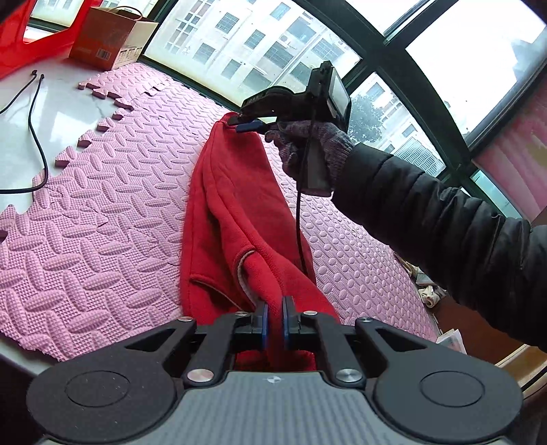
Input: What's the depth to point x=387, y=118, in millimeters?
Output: 760
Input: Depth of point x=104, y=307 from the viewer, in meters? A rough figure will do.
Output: 0.15
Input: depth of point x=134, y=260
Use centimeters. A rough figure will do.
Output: 20
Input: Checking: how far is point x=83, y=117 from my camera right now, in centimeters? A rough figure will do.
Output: 27
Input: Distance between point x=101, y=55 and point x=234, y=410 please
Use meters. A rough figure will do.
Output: 0.68
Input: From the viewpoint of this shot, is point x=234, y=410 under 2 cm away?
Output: Nope
